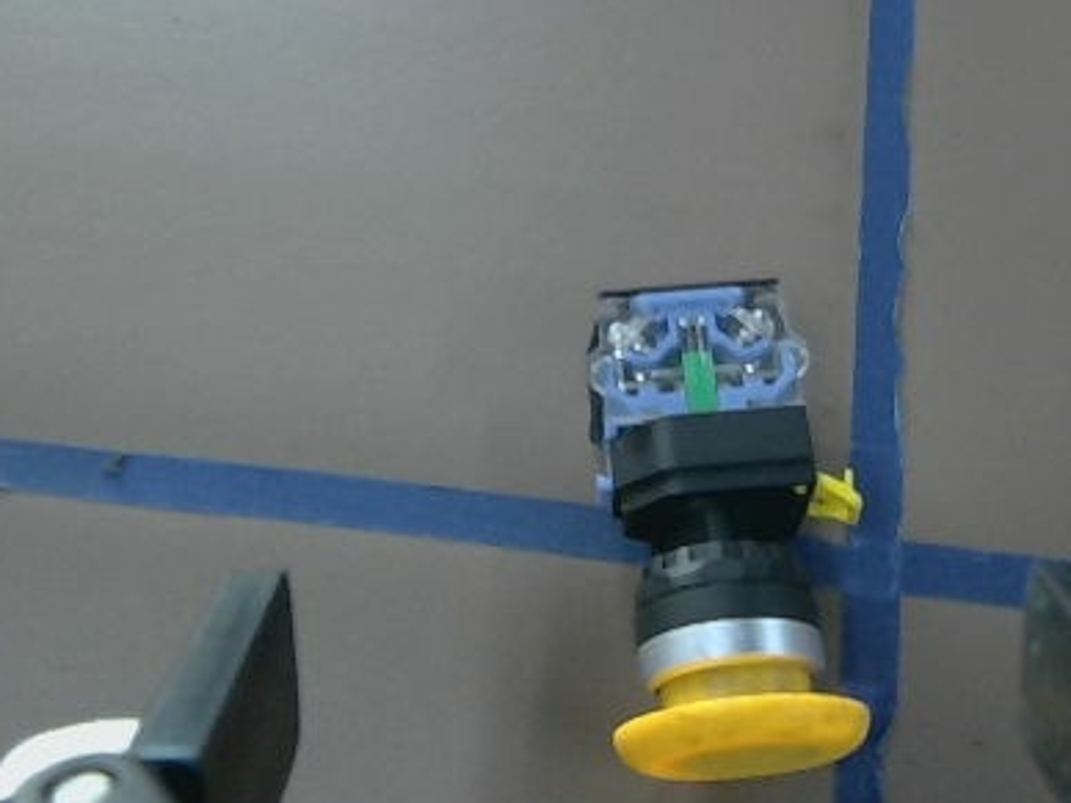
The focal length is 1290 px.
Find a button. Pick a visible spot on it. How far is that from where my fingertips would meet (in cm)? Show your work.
Where the fingertips would meet: pixel (656, 613), depth ~ 15.9 cm
Button: pixel (713, 525), depth ~ 20.7 cm
Ahead = object depth - fingertip depth = 20.7 - 15.9 = 4.8 cm
Right of the fingertips ~ 1.3 cm
Down from the fingertips ~ -0.2 cm
Straight-line distance = sqrt(ahead**2 + right**2 + down**2) = sqrt(4.8**2 + 1.3**2 + (-0.2)**2) = 5.0 cm
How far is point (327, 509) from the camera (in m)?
0.237
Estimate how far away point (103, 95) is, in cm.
27.9
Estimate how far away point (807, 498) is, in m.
0.210
